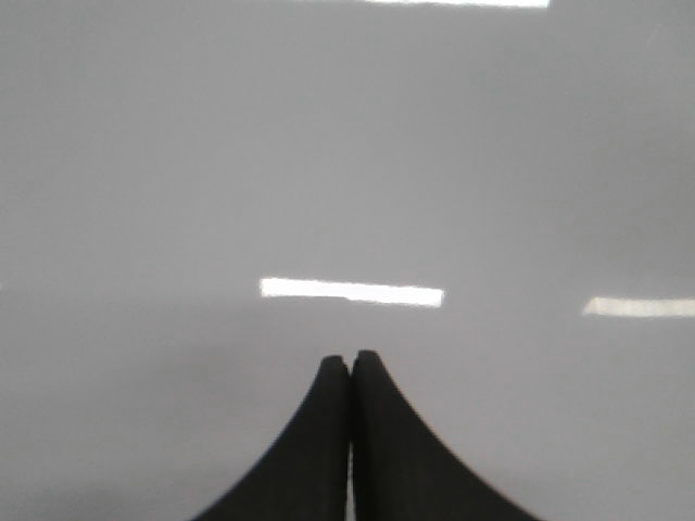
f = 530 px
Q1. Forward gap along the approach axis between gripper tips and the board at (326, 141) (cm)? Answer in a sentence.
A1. That'd be 10.5 centimeters.

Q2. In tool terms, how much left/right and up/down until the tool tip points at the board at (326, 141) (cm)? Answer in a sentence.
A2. 0.9 centimeters to the left and 3.8 centimeters up should do it.

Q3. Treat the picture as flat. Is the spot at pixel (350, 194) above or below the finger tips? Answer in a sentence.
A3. In the picture, the spot at pixel (350, 194) is above the finger tips.

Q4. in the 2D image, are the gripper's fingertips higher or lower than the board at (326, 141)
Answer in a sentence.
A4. In the 2D image, the gripper's fingertips appear lower than the board at (326, 141).

